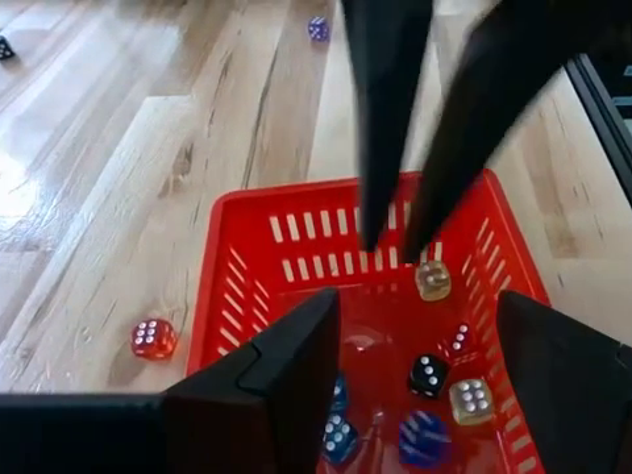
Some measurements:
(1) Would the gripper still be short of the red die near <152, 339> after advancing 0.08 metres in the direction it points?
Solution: no
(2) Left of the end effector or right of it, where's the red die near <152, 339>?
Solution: left
